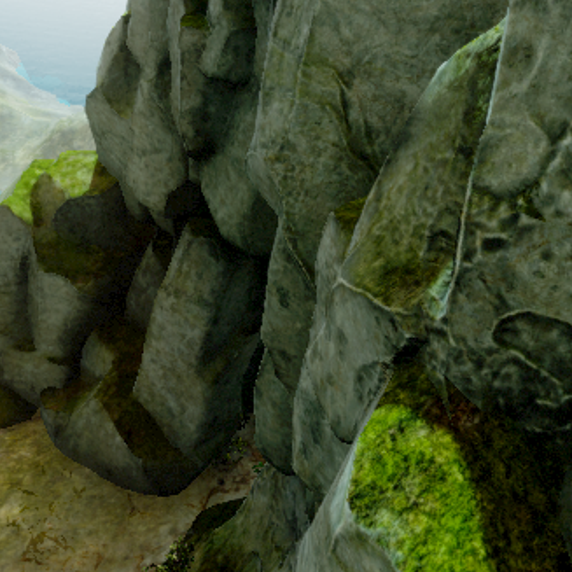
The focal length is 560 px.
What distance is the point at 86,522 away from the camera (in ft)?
50.6

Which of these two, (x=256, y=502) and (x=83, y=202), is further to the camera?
(x=83, y=202)

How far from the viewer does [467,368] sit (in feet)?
8.28

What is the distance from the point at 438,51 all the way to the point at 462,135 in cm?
234

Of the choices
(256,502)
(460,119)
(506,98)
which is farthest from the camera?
(256,502)

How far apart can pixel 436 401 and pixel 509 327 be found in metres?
0.50

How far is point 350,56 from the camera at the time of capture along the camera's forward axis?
4.80 metres

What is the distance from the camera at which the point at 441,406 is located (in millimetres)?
2566

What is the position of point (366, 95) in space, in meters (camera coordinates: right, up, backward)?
(0.74, 1.76, -4.89)

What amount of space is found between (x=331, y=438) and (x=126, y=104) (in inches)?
478

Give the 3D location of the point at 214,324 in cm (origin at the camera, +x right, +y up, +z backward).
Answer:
(-164, -83, -1462)

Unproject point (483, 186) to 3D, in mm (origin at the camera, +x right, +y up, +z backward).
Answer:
(833, 416, -2221)

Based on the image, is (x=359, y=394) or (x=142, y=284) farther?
(x=142, y=284)

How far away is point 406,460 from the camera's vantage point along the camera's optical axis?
242 cm

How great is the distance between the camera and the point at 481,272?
7.54 feet

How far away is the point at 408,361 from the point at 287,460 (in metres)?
5.91

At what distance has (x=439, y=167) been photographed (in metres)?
2.78

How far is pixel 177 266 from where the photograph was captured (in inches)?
576

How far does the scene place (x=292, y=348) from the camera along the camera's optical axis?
6.56m

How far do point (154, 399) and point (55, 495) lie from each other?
10.0ft

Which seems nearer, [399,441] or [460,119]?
[399,441]

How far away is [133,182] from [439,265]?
1319cm

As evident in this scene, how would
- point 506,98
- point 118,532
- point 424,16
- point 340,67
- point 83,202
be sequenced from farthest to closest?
point 83,202 → point 118,532 → point 340,67 → point 424,16 → point 506,98
